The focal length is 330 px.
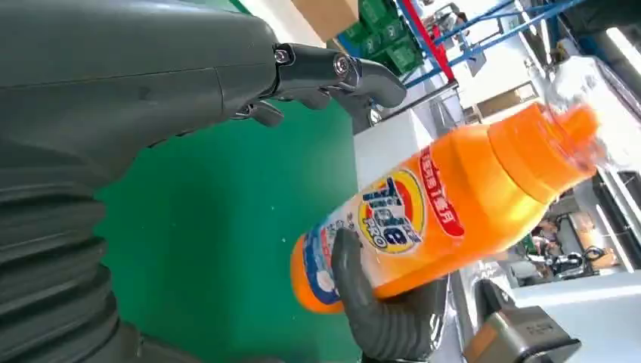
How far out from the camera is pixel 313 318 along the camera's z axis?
0.488m

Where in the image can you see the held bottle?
[431,212]

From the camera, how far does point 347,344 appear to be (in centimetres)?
52.9

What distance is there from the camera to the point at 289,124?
64.4 cm

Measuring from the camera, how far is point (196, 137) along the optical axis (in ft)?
1.434
